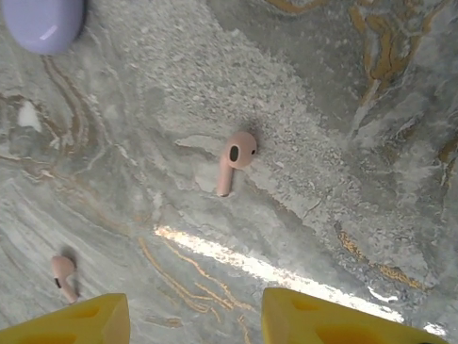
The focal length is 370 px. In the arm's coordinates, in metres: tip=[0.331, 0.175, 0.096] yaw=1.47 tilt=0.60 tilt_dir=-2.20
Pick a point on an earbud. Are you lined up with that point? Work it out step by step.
Earbud: at (240, 148)
Where the gripper would land if lowered vertically: (284, 224)
Gap right in the image ≈ -0.013 m
Gap up in the image ≈ 0.034 m
Image right, in the arm's axes = (cos(yaw), sin(yaw)) = (cos(1.47), sin(1.47)) = (0.101, 0.995)
Image up, in the arm's axes = (-sin(yaw), cos(yaw)) = (-0.995, 0.101)
Move = gap right × image right + gap up × image up = -0.013 × (0.101, 0.995) + 0.034 × (-0.995, 0.101) = (-0.035, -0.010) m
New position = tip + move = (0.331, 0.175) + (-0.035, -0.010) = (0.296, 0.165) m
Length of the move = √((-0.035)² + (-0.010)²) = 0.036 m
Lined up (within 0.02 m)? 0.036 ≥ 0.02, so no
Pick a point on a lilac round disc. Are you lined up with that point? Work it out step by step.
Lilac round disc: at (41, 0)
Where the gripper would land if lowered vertically: (284, 224)
Gap right in the image ≈ -0.114 m
Gap up in the image ≈ 0.104 m
Image right, in the arm's axes = (cos(yaw), sin(yaw)) = (cos(1.47), sin(1.47)) = (0.101, 0.995)
Image up, in the arm's axes = (-sin(yaw), cos(yaw)) = (-0.995, 0.101)
Move = gap right × image right + gap up × image up = -0.114 × (0.101, 0.995) + 0.104 × (-0.995, 0.101) = (-0.115, -0.103) m
New position = tip + move = (0.331, 0.175) + (-0.115, -0.103) = (0.216, 0.072) m
Length of the move = √((-0.115)² + (-0.103)²) = 0.154 m
Lined up (within 0.02 m)? 0.154 ≥ 0.02, so no
